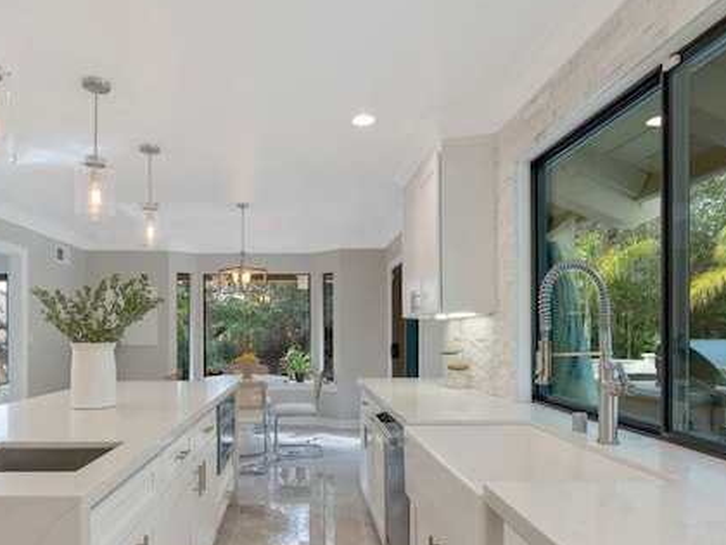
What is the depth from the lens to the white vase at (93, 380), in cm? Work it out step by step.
Edge pixels: (93, 342), (93, 409)
Physical size across the view ≈ 29.3 cm
Apparent size = 409 - 342 = 67 px
Focal length ≈ 560 px
Distance from the camera = focal length × physical size / apparent size = 560 × 29.3 / 67 = 244.9 cm
